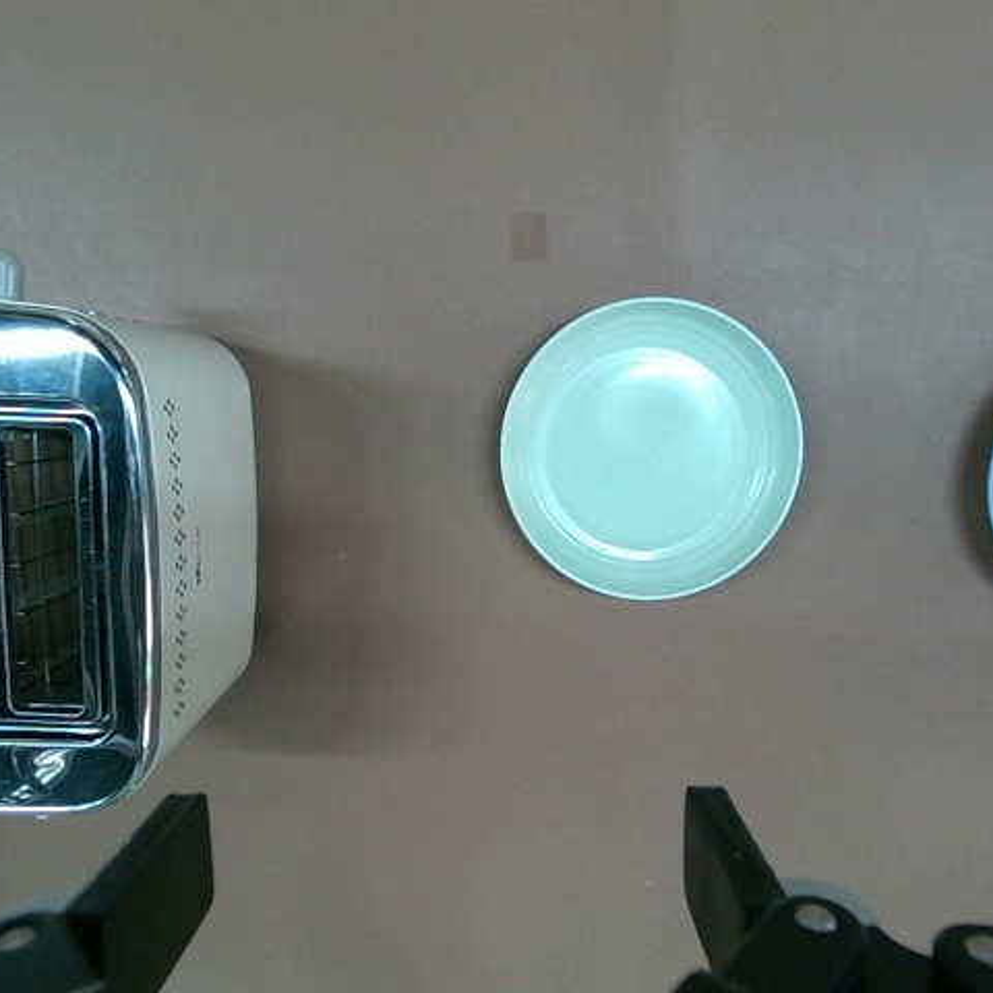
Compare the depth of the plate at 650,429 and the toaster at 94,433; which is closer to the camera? the toaster
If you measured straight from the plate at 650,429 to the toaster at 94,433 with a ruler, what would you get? about 0.337m
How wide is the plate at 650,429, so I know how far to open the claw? about 0.199m
